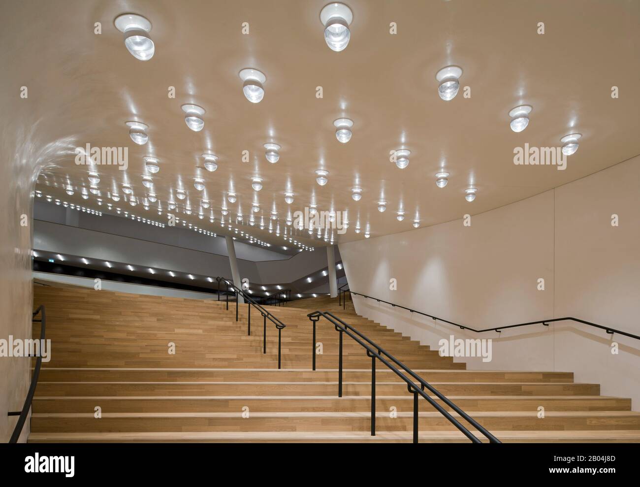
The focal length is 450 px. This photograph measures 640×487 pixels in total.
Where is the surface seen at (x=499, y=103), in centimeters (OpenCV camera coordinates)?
(188, -146, 467)

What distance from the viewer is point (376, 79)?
13.9 feet

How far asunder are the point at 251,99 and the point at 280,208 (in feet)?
19.6

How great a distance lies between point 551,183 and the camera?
7.41m

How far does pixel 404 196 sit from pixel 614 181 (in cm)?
336

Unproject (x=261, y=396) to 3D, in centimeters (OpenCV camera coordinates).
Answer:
(-72, 189, 552)

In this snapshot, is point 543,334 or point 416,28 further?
point 543,334

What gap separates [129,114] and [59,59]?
145 centimetres

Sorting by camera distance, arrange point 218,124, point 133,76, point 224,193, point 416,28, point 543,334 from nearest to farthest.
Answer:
1. point 416,28
2. point 133,76
3. point 218,124
4. point 543,334
5. point 224,193

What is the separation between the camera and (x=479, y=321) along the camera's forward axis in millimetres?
9438

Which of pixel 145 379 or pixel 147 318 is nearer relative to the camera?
pixel 145 379

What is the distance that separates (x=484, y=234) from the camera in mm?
9383

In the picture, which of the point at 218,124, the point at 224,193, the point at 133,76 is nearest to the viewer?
the point at 133,76

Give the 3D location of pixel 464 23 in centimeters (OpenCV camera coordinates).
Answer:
(110, -167, 338)

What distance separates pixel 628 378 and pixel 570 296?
4.96ft

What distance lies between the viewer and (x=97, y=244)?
57.8ft

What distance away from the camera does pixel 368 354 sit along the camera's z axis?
481 cm

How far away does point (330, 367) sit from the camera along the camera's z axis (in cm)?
770

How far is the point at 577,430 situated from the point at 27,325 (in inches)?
251

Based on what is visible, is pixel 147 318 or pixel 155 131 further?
pixel 147 318

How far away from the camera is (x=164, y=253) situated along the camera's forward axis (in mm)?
19500

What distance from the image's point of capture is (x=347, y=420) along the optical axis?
4793 millimetres

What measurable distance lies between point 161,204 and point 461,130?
804cm
